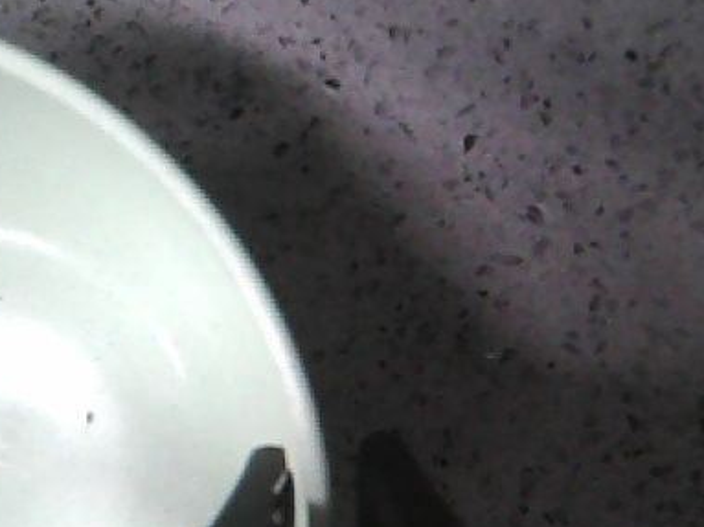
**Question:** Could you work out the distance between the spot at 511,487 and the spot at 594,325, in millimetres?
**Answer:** 31 millimeters.

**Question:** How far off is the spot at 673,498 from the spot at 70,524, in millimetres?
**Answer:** 105 millimeters.

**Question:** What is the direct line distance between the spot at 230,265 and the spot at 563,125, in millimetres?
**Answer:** 68 millimeters.

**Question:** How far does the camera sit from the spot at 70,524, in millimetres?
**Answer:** 162 millimeters.

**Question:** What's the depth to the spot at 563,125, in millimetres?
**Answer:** 154 millimeters.

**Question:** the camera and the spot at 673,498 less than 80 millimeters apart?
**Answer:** No.

